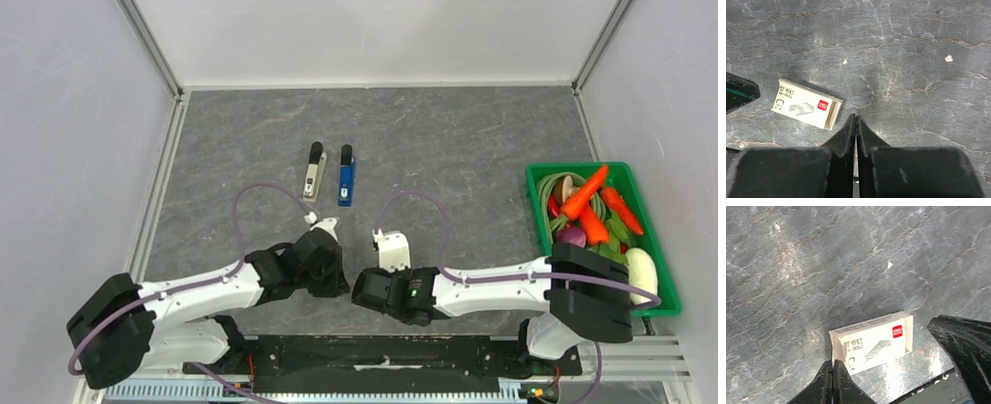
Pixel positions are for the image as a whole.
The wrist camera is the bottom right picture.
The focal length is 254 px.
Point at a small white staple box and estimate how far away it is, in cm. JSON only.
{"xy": [871, 342], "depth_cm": 16.9}
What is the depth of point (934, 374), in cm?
24.6
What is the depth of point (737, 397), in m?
0.160
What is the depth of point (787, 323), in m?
0.156
